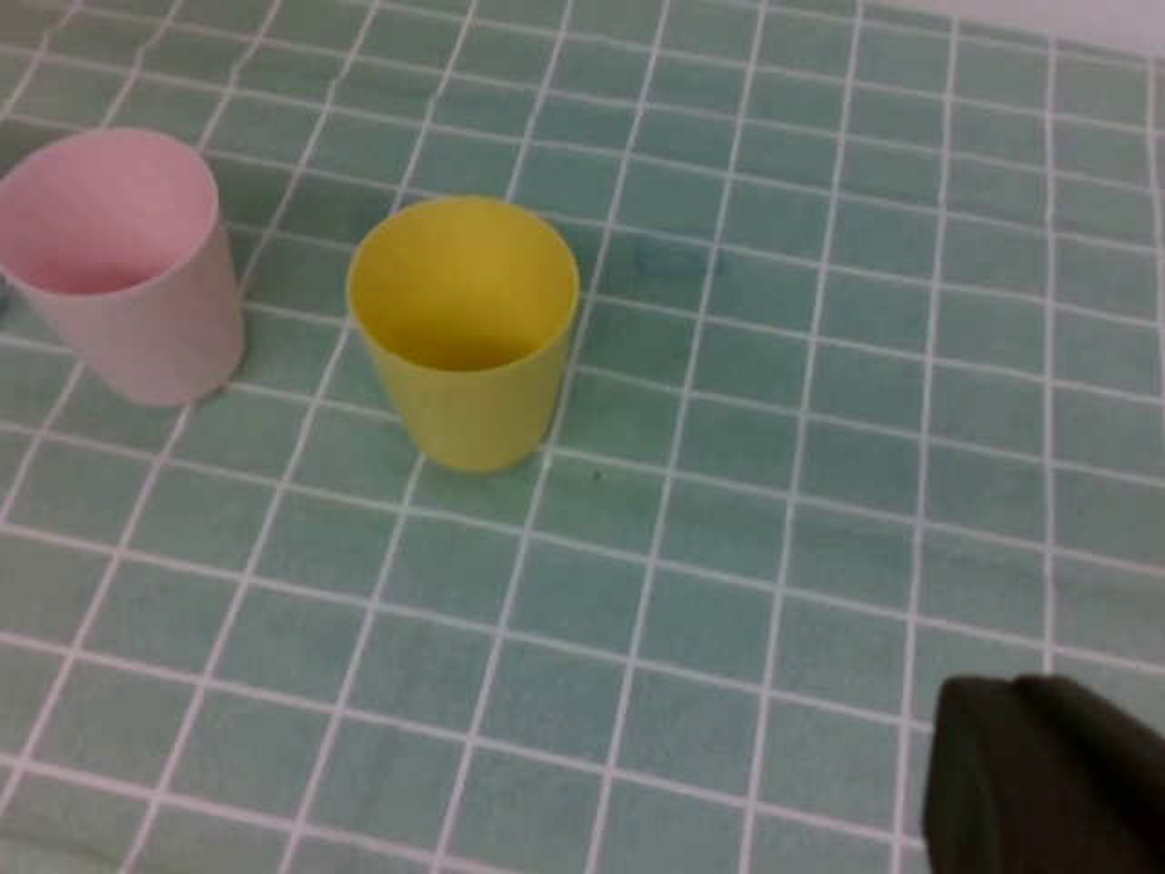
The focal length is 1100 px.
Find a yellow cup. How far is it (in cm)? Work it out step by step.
Pixel: (463, 283)
Opposite edges: (420, 205), (538, 440)
Apparent span = √((538 - 420)² + (440 - 205)²) = 263 px
True span ≈ 9.8 cm
Distance = focal length · true span / apparent span = 1100 · 9.8 / 263 = 41.0 cm
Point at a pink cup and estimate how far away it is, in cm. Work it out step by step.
Pixel: (115, 246)
Opposite edges: (88, 134), (146, 402)
Apparent span = √((146 - 88)² + (402 - 134)²) = 274 px
True span ≈ 10.1 cm
Distance = focal length · true span / apparent span = 1100 · 10.1 / 274 = 40.5 cm
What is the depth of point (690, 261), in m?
0.495
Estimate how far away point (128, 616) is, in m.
0.399
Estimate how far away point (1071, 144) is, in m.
0.543
